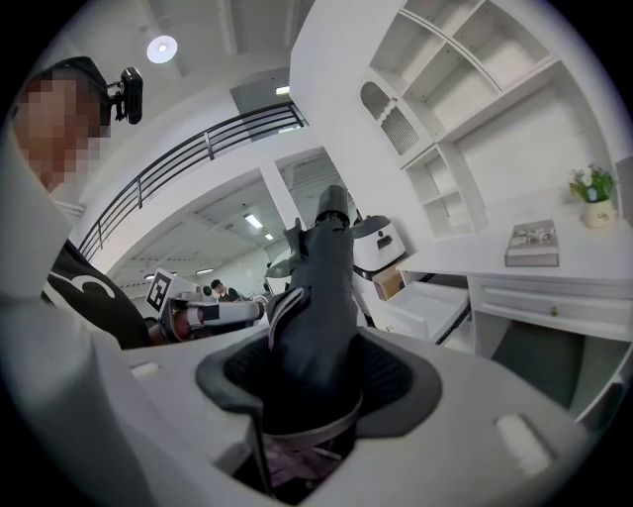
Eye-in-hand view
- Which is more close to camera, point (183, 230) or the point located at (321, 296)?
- It's the point located at (321, 296).
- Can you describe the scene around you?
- You are in a bright, white indoor space with a curved upper balcony and a black railing. A white desk and shelving unit stands on the right, with a potted plant and a book on the desktop and a drawer pulled open. A person with a blurred face and a head-mounted device is at the left, and a black gripper-like part is in the middle of your view.
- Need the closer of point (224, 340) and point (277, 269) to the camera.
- Point (224, 340) is closest.
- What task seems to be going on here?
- Possibly opening or closing a desk drawer
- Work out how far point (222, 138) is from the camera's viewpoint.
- That's 1.93m.
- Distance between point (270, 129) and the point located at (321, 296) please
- Around 3.07m.
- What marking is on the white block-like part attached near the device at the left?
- It has a black-and-white square pattern that looks like a printed tracking marker.
